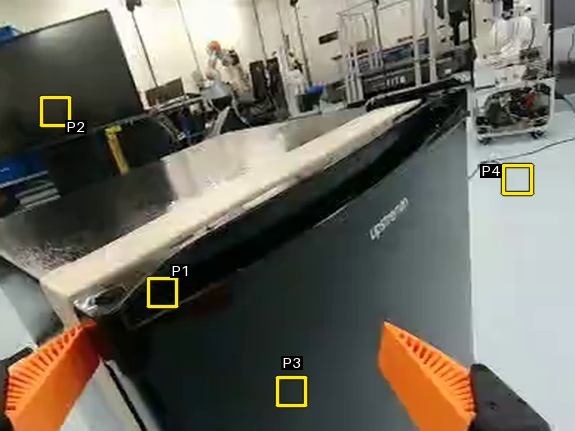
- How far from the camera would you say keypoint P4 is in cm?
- About 236.3 centimetres from the camera.
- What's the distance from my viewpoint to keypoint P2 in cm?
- Around 286.3 centimetres.
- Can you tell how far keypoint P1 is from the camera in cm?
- Approximately 15.9 centimetres.
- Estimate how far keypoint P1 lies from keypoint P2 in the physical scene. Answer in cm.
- Around 342.8 centimetres, point to point.
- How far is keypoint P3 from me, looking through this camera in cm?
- I'd estimate 21.8 centimetres.
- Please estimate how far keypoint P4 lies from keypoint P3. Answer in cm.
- Best guess: 257.7 centimetres.
